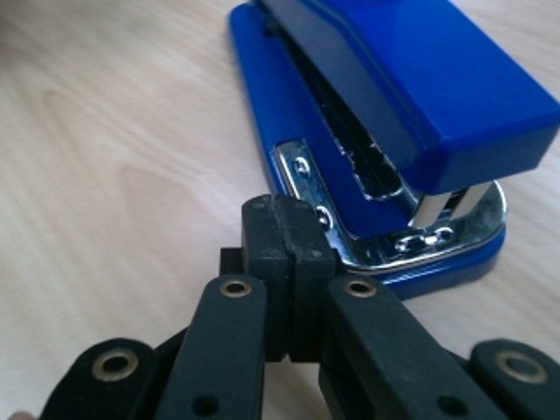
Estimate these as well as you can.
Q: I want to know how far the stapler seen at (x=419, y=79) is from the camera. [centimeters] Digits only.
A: 9
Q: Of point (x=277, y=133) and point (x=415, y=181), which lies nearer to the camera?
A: point (x=415, y=181)
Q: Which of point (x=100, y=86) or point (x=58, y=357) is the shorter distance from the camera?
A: point (x=58, y=357)
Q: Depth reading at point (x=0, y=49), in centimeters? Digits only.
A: 17
